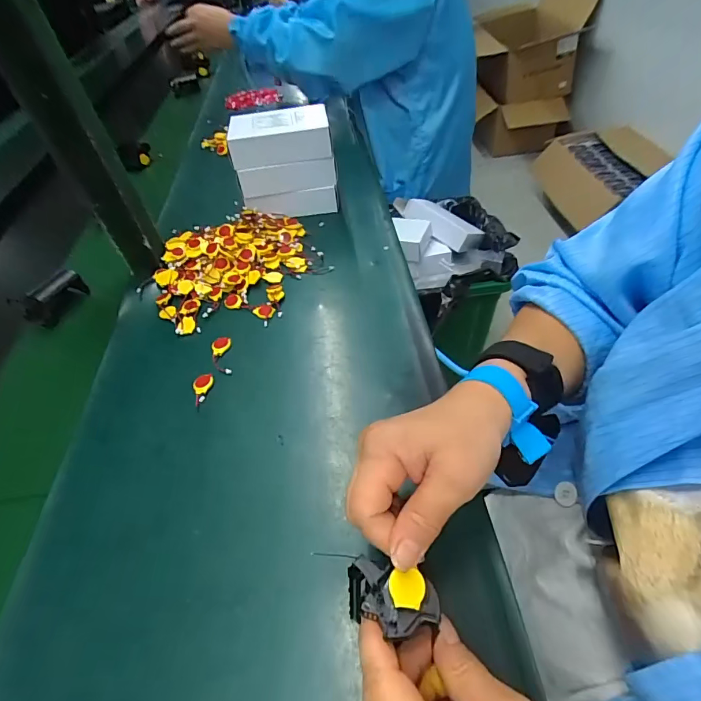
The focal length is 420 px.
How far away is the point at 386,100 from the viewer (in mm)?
954

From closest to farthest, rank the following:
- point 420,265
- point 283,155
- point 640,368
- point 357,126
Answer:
1. point 640,368
2. point 283,155
3. point 420,265
4. point 357,126

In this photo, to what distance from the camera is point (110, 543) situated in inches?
12.90

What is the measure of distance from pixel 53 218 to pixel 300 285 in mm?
657

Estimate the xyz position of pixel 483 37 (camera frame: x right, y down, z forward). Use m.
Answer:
(0.601, -1.420, 1.893)

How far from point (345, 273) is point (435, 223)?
1.146 ft

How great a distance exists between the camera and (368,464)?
0.240 m

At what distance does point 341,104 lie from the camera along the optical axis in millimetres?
940

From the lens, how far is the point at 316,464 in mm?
359

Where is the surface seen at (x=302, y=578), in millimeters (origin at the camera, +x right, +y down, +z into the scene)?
(-34, 162, 297)

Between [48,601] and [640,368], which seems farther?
[48,601]

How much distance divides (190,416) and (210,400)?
0.076ft

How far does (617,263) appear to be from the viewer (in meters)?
0.288

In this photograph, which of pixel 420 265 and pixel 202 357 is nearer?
pixel 202 357

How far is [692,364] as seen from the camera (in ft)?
0.712

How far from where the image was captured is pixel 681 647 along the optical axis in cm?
19.4

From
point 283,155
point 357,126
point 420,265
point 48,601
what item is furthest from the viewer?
point 357,126

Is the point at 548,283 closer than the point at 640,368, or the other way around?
the point at 640,368

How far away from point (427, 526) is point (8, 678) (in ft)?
0.957

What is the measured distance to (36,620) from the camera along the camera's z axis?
0.294 metres

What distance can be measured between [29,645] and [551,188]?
194.2cm

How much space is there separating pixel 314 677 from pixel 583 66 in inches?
104.43

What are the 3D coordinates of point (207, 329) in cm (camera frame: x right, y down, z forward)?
(-16.4, -2.4, 47.9)
